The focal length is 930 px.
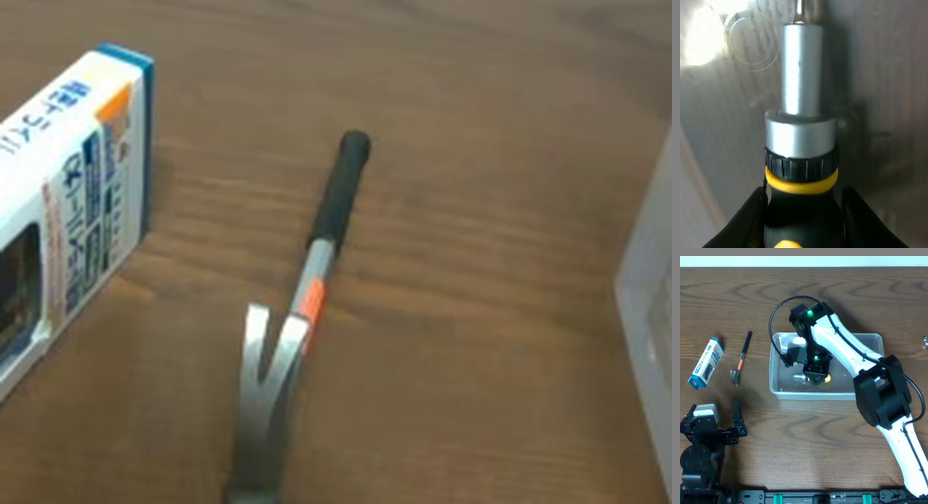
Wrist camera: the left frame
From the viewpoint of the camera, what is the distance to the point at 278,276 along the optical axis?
1.125ft

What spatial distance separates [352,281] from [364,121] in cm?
10.8

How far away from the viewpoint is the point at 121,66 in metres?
0.289

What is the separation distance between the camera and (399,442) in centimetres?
29.6

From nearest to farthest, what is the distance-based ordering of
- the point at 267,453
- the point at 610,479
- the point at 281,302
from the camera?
the point at 267,453, the point at 610,479, the point at 281,302

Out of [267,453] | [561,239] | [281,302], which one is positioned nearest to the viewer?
[267,453]

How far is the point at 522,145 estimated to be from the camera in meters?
0.430

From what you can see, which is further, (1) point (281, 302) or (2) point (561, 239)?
(2) point (561, 239)

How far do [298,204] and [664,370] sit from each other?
14.9cm

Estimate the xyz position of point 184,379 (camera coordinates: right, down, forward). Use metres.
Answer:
(-0.050, 0.041, 0.301)

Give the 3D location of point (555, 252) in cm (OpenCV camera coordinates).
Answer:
(8.4, 0.0, 37.6)

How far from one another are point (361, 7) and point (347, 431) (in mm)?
284

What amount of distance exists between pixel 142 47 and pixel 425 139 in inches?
5.77

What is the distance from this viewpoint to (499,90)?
462 mm

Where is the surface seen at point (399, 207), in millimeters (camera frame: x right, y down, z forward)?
(24, -18, 384)

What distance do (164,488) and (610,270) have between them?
0.644 feet

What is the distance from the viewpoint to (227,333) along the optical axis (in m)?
0.318

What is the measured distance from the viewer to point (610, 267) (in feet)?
1.228

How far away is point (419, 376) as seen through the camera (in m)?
0.318

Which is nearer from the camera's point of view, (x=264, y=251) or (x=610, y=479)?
(x=610, y=479)

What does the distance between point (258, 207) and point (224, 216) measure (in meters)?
0.015

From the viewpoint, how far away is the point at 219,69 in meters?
0.443

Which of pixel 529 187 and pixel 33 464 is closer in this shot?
pixel 33 464
